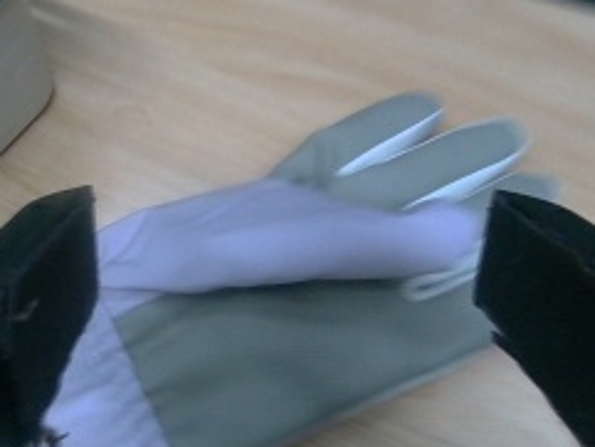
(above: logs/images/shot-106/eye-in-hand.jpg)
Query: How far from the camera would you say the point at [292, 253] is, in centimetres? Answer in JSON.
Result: {"value_cm": 17.9}
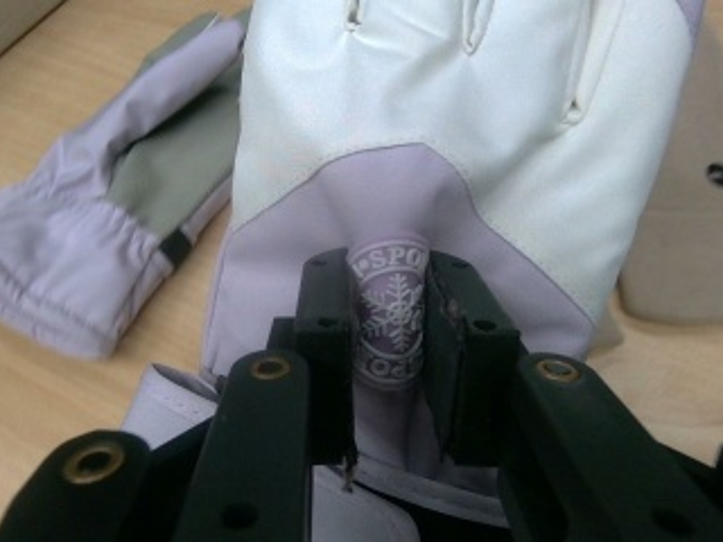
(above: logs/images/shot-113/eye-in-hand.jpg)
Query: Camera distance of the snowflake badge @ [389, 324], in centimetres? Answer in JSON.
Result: {"value_cm": 9.6}
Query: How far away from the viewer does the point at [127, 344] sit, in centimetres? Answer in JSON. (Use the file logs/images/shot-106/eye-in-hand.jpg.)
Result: {"value_cm": 17.4}
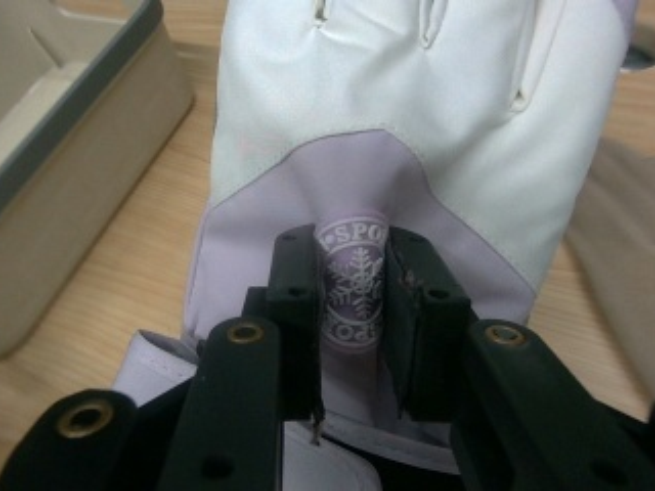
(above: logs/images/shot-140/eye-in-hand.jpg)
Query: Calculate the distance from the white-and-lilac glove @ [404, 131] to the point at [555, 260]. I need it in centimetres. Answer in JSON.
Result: {"value_cm": 18.1}
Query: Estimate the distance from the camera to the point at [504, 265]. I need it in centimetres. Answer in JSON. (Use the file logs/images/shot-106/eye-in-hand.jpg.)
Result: {"value_cm": 9.3}
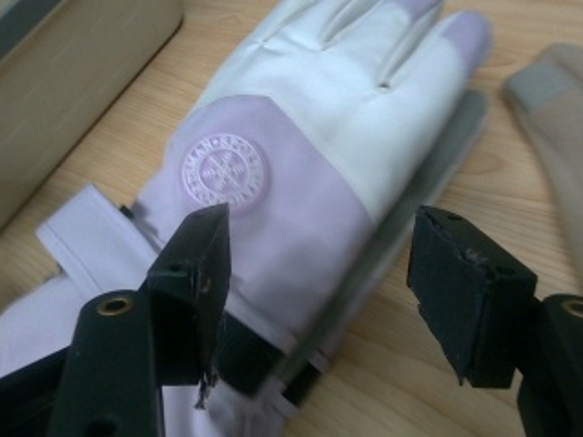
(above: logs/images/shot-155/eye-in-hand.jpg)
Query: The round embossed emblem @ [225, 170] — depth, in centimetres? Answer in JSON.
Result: {"value_cm": 11.6}
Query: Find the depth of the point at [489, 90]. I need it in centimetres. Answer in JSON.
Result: {"value_cm": 20.6}
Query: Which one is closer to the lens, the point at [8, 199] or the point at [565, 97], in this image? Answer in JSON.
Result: {"value": "point at [565, 97]"}
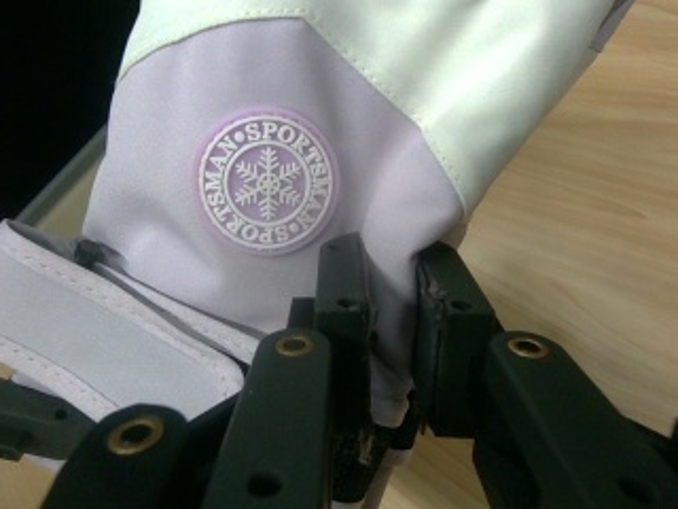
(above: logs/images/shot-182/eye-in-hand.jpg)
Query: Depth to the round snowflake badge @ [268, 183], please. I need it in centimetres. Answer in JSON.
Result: {"value_cm": 9.1}
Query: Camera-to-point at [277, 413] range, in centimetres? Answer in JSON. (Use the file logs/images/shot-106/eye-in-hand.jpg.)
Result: {"value_cm": 17.4}
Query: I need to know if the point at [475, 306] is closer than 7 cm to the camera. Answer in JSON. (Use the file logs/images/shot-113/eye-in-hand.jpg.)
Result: {"value": false}
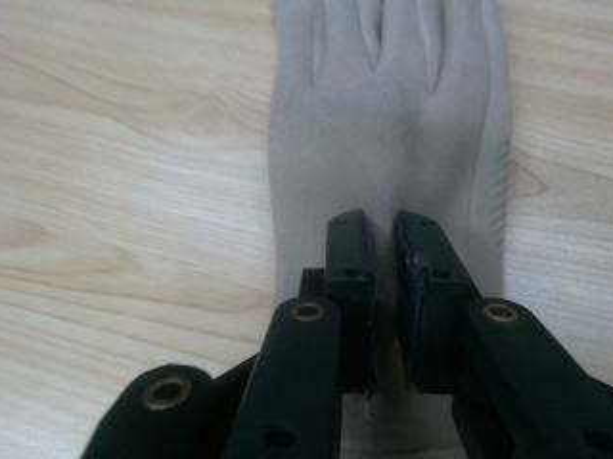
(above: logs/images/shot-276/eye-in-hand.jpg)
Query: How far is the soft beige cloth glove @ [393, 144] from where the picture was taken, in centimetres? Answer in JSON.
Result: {"value_cm": 13.1}
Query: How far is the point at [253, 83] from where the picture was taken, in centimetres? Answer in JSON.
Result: {"value_cm": 16.7}
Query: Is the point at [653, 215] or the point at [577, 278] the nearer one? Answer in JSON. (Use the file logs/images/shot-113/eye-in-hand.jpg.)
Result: {"value": "point at [577, 278]"}
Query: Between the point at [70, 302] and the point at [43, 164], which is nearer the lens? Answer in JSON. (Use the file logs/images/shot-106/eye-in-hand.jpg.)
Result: {"value": "point at [70, 302]"}
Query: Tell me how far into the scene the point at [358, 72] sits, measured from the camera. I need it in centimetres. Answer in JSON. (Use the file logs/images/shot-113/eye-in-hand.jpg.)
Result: {"value_cm": 10.5}
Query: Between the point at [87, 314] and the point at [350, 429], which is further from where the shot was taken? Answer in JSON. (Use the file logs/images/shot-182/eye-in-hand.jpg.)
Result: {"value": "point at [87, 314]"}
